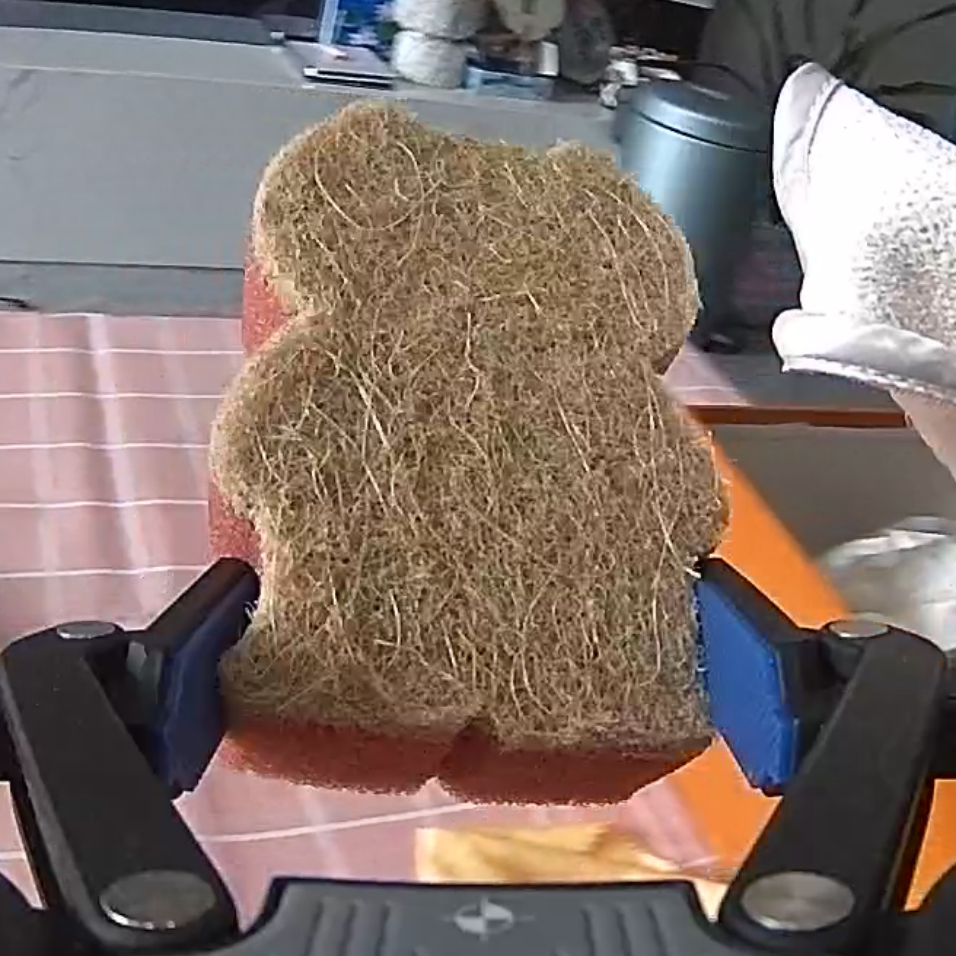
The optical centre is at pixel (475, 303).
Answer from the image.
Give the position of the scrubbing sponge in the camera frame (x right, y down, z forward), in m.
(-0.002, 0.020, 0.133)

